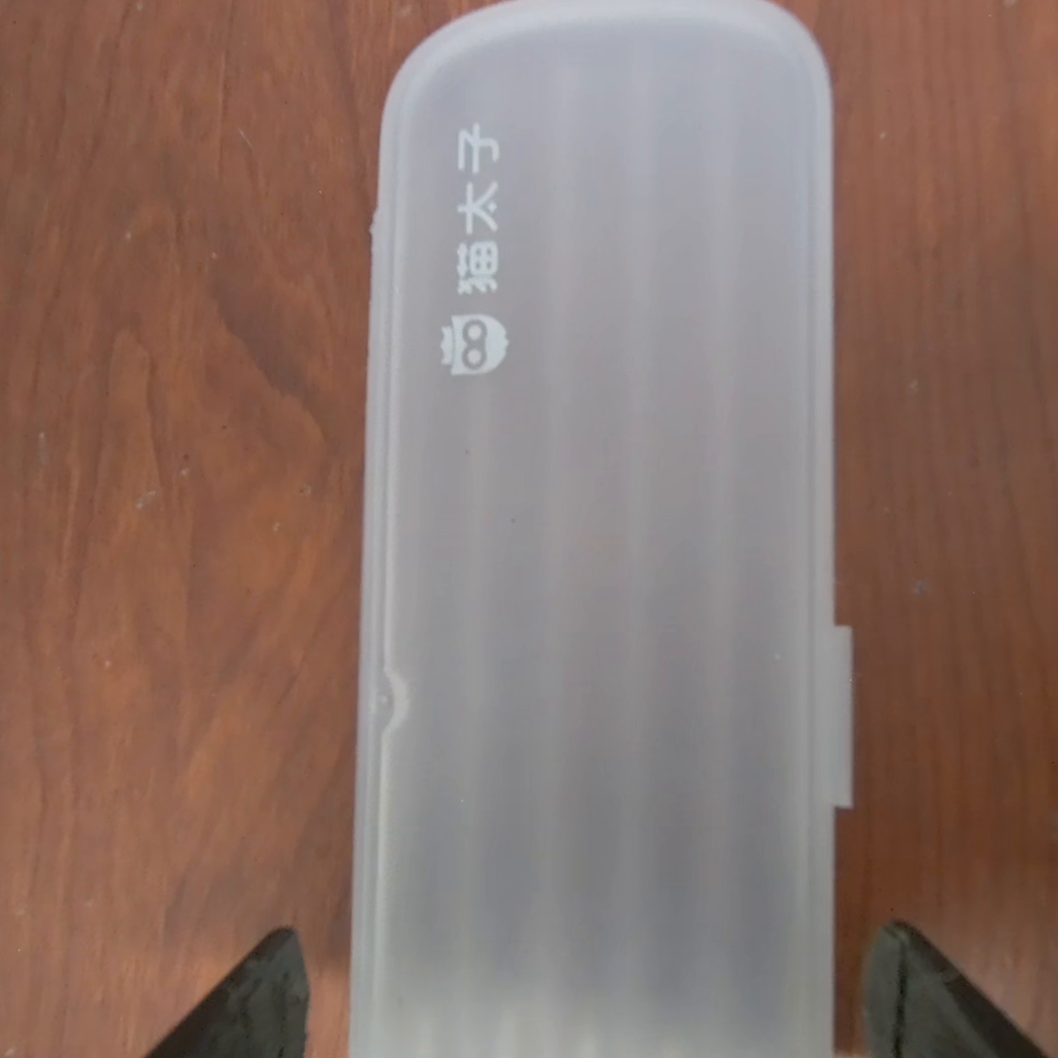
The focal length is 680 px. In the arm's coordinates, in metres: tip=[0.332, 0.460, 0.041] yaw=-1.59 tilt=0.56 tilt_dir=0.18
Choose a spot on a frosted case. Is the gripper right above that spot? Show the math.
Frosted case: pixel (603, 572)
Spot straight below the gripper: (609, 926)
Gap right in the picture ≈ -0.002 m
Gap up in the picture ≈ 0.053 m
Picture right, in the arm's axes = (cos(yaw), sin(yaw)) = (cos(-1.59), sin(-1.59)) = (-0.019, -1.000)
Picture up, in the arm's axes = (-sin(yaw), cos(yaw)) = (1.000, -0.019)
Move = gap right · picture right + gap up · picture up = -0.002 · (-0.019, -1.000) + 0.053 · (1.000, -0.019) = (0.053, 0.001) m
New position = tip + move = (0.332, 0.460) + (0.053, 0.001) = (0.385, 0.461) m
Length of the move = √(0.053² + 0.001²) = 0.053 m
Lined up (within 0.02 m)? 0.053 ≥ 0.02, so no
